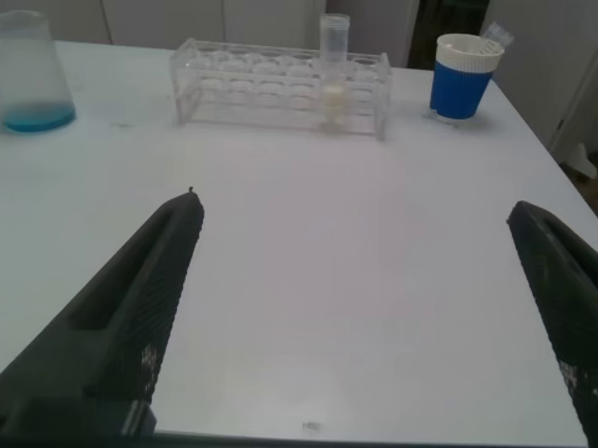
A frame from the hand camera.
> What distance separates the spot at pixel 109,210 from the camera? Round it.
36 cm
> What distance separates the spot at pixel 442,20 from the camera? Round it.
235 cm
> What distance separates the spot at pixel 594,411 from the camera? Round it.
7 cm
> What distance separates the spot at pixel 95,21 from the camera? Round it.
135 cm
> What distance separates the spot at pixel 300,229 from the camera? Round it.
34 cm
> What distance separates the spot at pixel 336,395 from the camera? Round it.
23 cm
